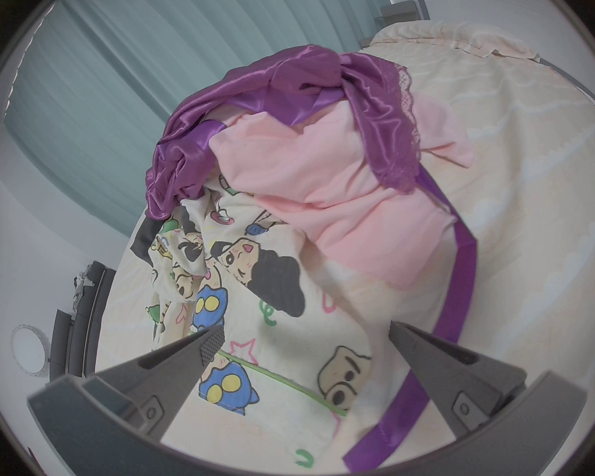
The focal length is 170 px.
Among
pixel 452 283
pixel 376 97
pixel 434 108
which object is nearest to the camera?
pixel 452 283

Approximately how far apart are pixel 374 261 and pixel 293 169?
0.07 meters

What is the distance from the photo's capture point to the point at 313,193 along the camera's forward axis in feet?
0.34

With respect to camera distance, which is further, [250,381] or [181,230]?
[181,230]

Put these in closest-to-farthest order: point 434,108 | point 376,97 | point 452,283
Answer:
point 452,283
point 376,97
point 434,108

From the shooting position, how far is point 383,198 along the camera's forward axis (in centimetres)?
10.4

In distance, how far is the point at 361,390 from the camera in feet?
0.23

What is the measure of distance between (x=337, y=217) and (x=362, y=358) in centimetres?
8.4

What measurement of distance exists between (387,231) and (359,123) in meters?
0.07

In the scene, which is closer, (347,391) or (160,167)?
(347,391)

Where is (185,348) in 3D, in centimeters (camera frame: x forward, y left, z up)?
(5.6, 4.6, -4.4)

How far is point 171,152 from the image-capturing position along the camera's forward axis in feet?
0.37

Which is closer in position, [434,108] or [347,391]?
[347,391]

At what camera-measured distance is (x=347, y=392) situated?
72mm

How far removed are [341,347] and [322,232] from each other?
0.07 meters

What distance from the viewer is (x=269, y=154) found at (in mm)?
102

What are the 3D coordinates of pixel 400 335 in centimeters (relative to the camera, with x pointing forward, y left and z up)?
(6.8, -4.9, -4.6)

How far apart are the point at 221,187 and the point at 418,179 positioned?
146 mm

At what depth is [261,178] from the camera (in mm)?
99

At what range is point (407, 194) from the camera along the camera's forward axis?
0.10 m

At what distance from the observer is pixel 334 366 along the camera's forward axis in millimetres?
83

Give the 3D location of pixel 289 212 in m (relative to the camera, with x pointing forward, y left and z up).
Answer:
(0.112, 0.005, 0.016)
